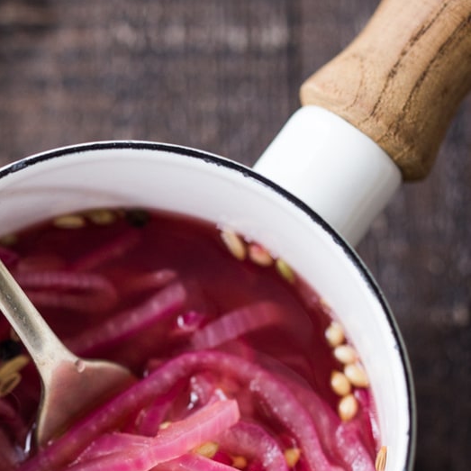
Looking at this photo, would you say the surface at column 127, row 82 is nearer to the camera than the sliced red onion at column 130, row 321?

no

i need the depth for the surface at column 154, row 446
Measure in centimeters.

32.0

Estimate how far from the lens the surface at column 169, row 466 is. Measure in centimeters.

32.2

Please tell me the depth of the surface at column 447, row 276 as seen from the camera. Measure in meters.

0.382

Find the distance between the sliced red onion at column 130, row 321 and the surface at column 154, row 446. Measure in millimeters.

30

